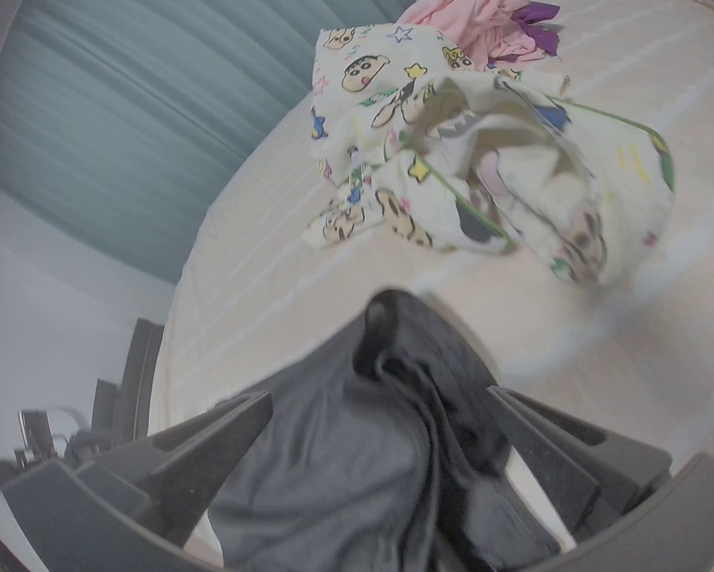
Q1. the camera and the spot at pixel column 451, row 189 more than 7 cm apart? Yes or no?
A1. Yes

Q2. the camera and the spot at pixel column 370, row 76 more than 10 cm apart? Yes or no?
A2. Yes

Q3. the camera and the spot at pixel column 509, row 370 more than 5.3 cm apart? Yes or no?
A3. Yes

Q4. the camera and the spot at pixel column 276, row 377 more than 9 cm apart? Yes or no?
A4. Yes

Q5. the camera and the spot at pixel column 520, row 259 more than 20 cm apart? Yes or no?
A5. No

Q6. the camera and the spot at pixel column 524, row 207 more than 16 cm apart? Yes or no?
A6. No

Q7. How much distance lies between the spot at pixel column 524, row 207 and the spot at pixel column 520, row 259, point to point? Use a full sentence.
A7. Taking depth into account, the spot at pixel column 524, row 207 and the spot at pixel column 520, row 259 are 3.3 cm apart.

